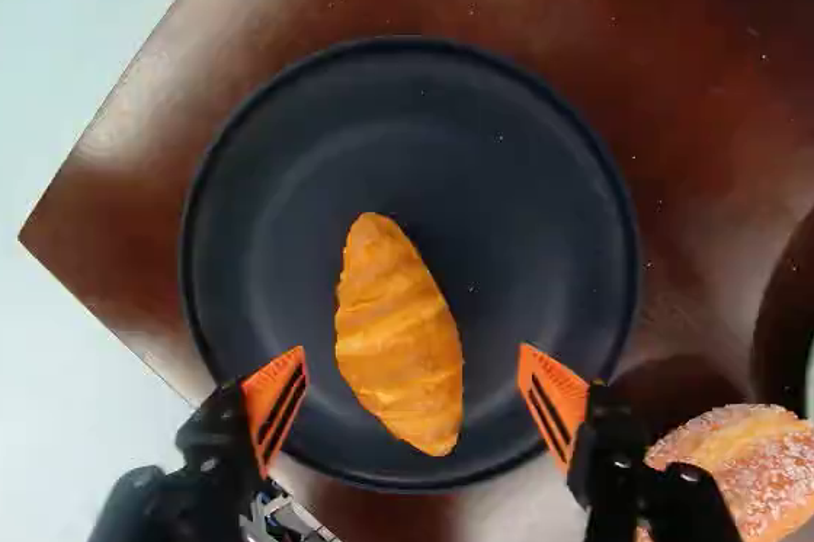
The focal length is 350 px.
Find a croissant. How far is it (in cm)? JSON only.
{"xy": [400, 353], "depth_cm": 17.1}
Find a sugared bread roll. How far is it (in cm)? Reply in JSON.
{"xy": [778, 471], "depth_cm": 16.4}
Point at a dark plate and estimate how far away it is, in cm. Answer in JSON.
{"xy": [432, 135], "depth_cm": 18.6}
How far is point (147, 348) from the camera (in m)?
0.235
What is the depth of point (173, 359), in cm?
23.5
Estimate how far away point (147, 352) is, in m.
0.236
